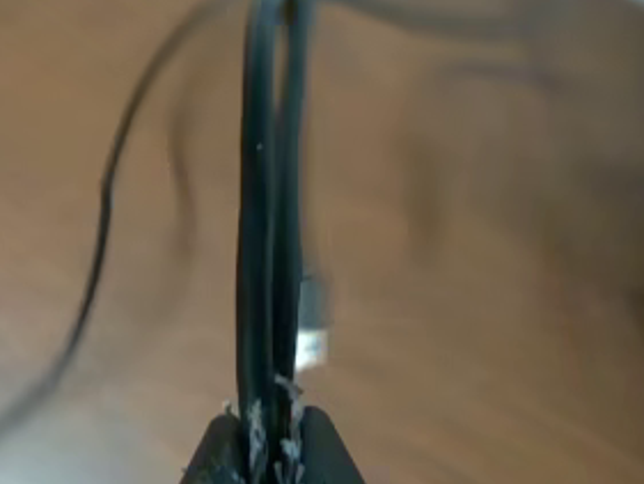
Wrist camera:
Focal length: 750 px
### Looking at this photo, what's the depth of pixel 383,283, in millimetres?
I'd estimate 388 millimetres.

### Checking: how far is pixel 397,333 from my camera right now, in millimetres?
Estimated at 384 millimetres.

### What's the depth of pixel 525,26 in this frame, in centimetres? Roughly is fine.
It's 43 centimetres away.

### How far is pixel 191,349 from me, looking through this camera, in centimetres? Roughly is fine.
I'd say 37 centimetres.

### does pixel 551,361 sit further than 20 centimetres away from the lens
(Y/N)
Y

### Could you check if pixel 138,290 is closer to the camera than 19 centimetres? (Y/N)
N

